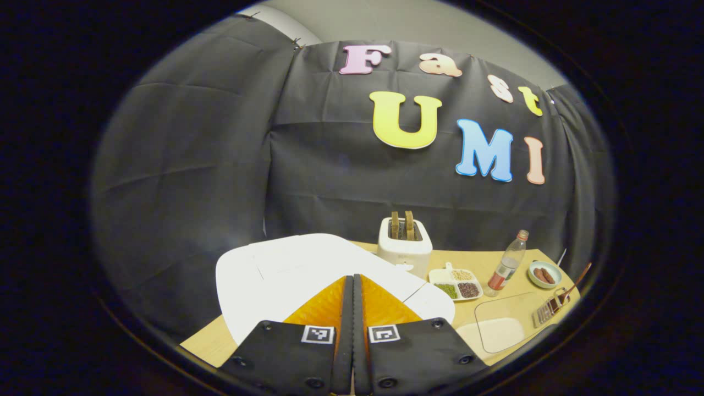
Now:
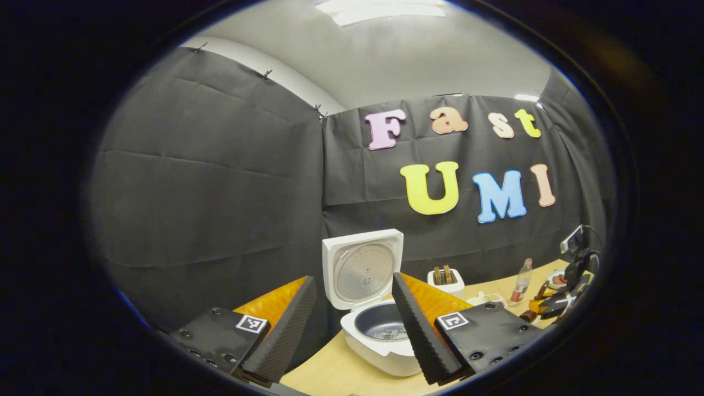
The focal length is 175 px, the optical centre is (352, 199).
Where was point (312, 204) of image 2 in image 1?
[258, 121]
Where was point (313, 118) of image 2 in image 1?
[287, 47]
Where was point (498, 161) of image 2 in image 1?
[490, 118]
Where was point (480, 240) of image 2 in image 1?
[454, 195]
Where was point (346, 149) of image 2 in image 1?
[313, 72]
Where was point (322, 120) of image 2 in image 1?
[297, 50]
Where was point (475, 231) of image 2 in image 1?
[449, 182]
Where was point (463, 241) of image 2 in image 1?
[433, 190]
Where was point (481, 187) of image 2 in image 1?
[465, 133]
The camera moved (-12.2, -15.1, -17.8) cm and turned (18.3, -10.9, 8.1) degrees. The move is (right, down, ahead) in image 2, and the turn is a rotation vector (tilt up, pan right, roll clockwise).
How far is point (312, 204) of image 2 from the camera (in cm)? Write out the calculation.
Match in image 1: (258, 121)
Lens distortion: too large to triangulate
Depth by eye: about 116.4 cm
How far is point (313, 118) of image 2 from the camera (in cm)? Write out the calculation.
Match in image 1: (287, 47)
Lens distortion: too large to triangulate
Depth by eye: about 134.1 cm
